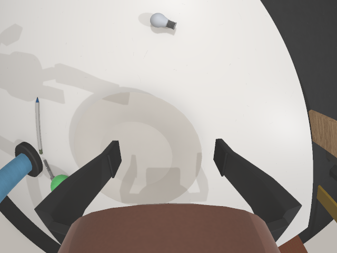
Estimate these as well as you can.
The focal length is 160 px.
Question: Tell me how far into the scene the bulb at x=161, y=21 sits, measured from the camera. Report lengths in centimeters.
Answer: approximately 17.6 cm

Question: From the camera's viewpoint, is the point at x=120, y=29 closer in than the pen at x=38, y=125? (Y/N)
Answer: Y

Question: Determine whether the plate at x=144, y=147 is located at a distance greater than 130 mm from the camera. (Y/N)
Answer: Y

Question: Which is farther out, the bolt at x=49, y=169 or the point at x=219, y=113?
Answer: the bolt at x=49, y=169

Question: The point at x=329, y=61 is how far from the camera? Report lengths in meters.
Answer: approximately 0.778 m

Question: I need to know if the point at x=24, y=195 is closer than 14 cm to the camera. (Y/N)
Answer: N

